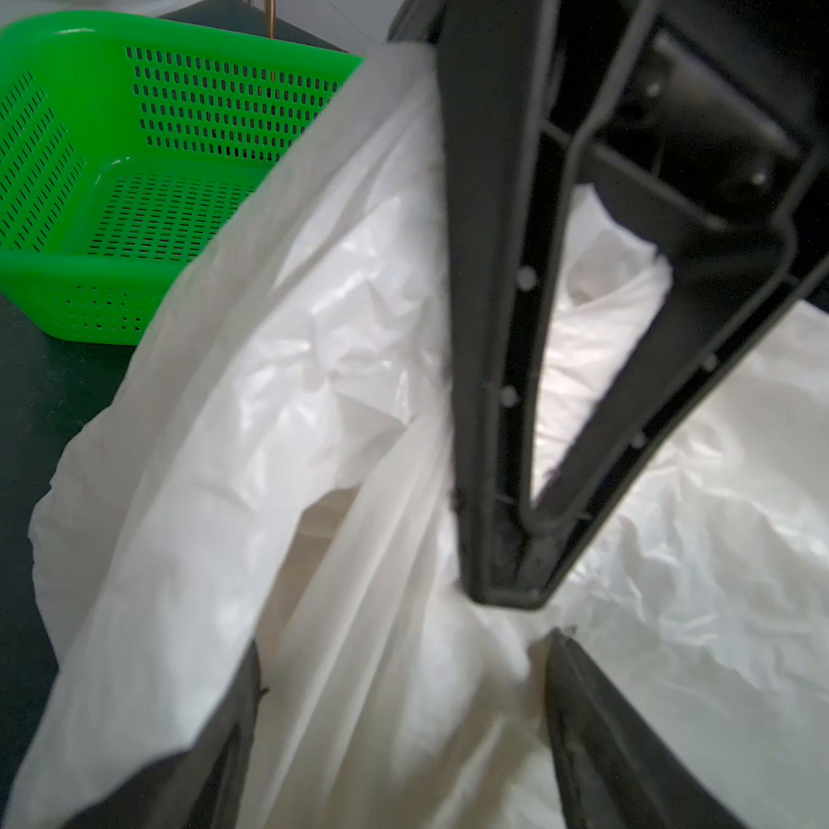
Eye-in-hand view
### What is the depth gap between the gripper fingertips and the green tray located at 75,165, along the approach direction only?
0.325 meters

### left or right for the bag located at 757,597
right

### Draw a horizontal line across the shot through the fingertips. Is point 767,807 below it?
yes

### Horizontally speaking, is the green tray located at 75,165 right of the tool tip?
no

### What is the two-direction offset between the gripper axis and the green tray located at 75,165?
0.246 meters to the left; 0.079 meters up

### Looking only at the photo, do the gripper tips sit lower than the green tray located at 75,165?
yes

